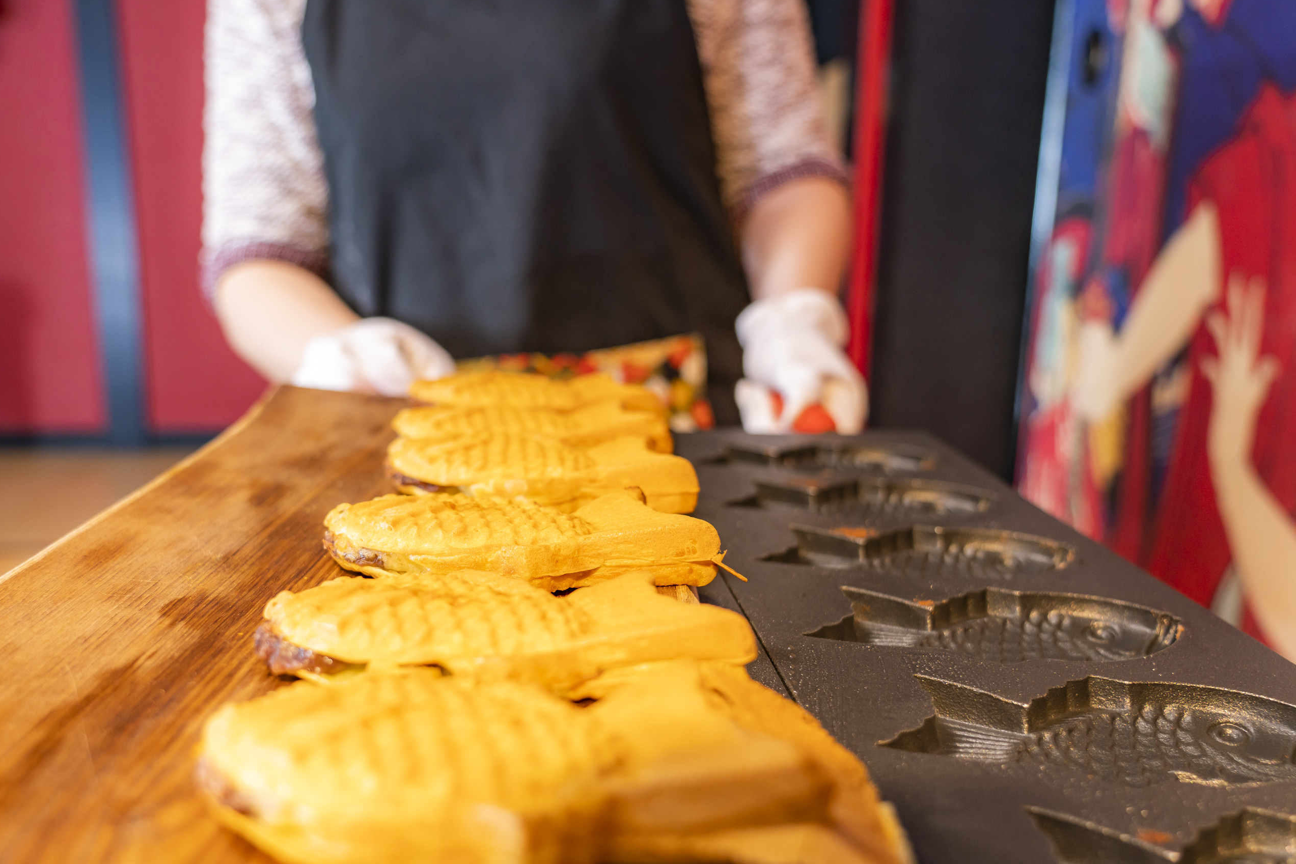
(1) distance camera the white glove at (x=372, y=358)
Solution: 939 millimetres
